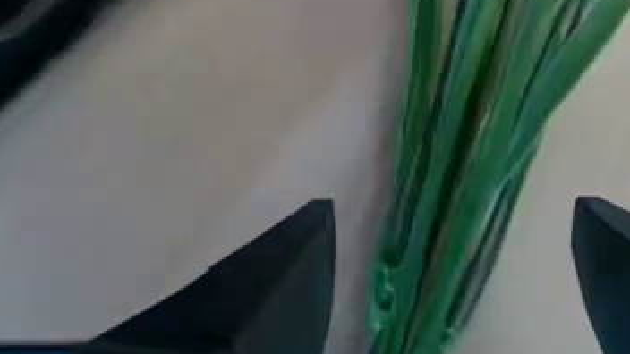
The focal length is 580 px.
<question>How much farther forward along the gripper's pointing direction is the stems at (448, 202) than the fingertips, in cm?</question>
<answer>2.5 centimeters.</answer>
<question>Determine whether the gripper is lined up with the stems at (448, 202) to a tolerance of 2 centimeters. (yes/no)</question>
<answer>Yes.</answer>
